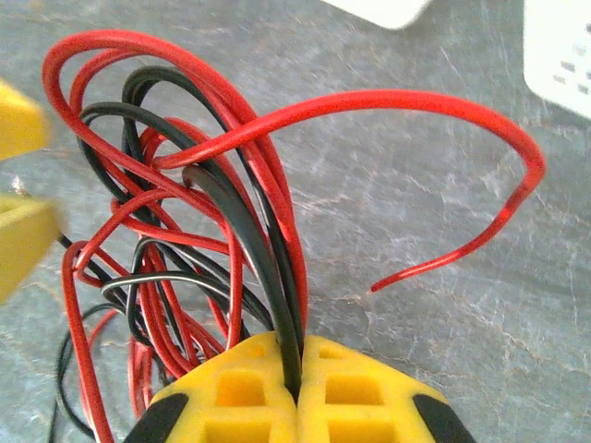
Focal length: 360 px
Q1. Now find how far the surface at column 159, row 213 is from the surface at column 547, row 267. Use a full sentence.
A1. Going straight from the surface at column 547, row 267 to the surface at column 159, row 213 covers 18.6 centimeters.

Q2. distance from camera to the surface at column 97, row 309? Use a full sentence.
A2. The surface at column 97, row 309 lies at roughly 23.8 centimeters from the camera.

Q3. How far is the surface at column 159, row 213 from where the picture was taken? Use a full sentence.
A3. The camera sees the surface at column 159, row 213 at a depth of 12.1 centimeters.

